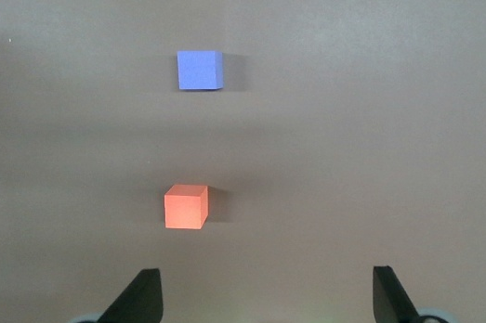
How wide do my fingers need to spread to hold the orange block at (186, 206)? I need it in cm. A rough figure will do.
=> 8cm
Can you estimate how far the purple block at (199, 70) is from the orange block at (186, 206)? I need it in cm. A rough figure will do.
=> 23cm
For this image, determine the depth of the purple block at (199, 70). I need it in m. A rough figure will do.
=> 0.57m
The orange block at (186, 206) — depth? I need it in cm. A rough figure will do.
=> 61cm
